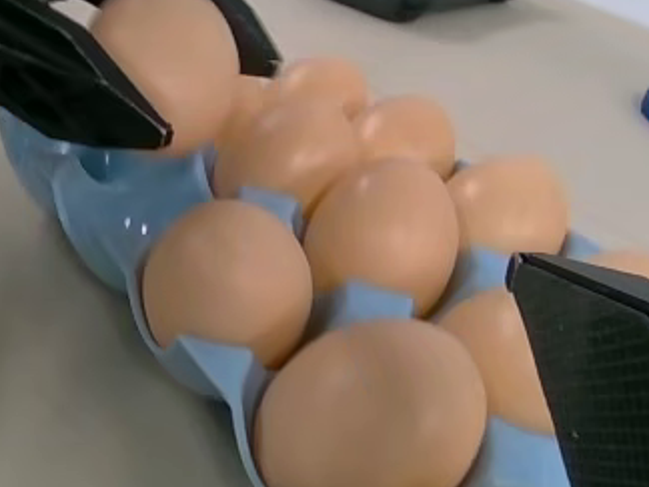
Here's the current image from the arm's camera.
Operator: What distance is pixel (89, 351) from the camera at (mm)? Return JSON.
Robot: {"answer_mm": 214}
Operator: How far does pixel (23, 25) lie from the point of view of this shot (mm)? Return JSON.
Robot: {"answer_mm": 168}
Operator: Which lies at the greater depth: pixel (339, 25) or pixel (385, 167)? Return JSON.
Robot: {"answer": "pixel (339, 25)"}
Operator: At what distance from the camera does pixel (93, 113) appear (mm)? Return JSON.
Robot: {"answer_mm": 172}
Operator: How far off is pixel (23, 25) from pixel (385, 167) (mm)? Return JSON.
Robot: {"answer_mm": 107}
